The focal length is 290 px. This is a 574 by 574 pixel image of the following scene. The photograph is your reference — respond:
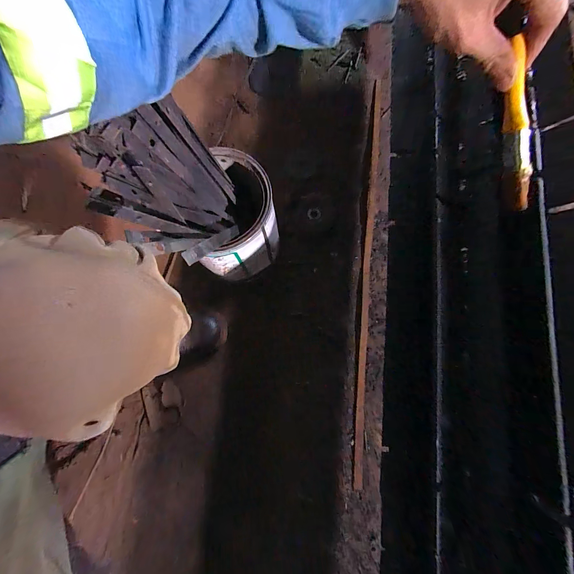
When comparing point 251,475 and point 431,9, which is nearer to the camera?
point 431,9

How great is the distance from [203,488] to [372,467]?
1.029 feet

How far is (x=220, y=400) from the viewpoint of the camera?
57.5 cm

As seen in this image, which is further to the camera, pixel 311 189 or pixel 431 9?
pixel 311 189

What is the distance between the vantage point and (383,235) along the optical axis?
62.1cm

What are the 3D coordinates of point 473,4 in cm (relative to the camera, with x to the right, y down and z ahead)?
(13.5, -20.4, 20.9)

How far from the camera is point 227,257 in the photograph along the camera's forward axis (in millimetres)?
441

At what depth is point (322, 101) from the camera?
2.210 feet

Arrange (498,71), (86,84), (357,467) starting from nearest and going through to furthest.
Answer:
1. (86,84)
2. (498,71)
3. (357,467)

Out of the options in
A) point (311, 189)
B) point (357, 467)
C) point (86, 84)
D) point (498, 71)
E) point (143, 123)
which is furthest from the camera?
point (311, 189)

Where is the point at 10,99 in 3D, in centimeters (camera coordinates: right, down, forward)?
(-17.1, -11.6, 17.9)

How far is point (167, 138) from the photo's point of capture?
13.04 inches

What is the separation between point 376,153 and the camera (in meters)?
0.651

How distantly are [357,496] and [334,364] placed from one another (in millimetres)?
233

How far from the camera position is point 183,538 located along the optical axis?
0.514 m

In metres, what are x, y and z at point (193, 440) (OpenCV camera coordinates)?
(-0.180, 0.294, 0.553)

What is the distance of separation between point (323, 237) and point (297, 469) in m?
0.463

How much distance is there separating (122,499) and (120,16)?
700 millimetres

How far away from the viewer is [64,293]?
0.159m

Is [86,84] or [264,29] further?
[264,29]

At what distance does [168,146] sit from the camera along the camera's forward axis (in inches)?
13.23

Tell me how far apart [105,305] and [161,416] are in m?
0.460

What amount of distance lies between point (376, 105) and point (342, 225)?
30.5 centimetres
